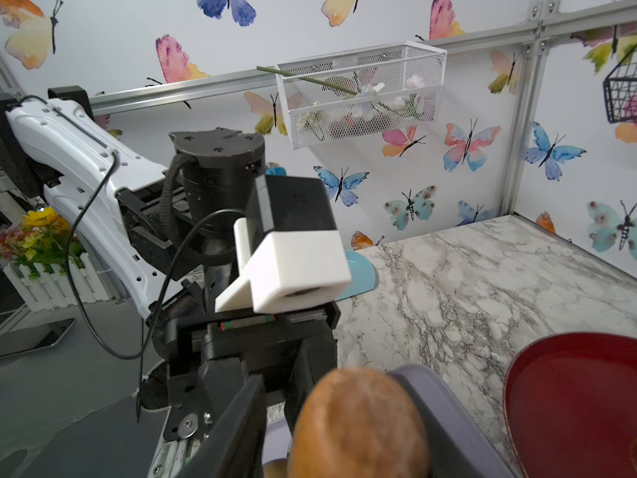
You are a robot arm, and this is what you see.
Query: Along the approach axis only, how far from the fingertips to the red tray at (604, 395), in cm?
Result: 15.8cm
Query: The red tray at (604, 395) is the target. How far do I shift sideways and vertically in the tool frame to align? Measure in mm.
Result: 352mm right, then 223mm down
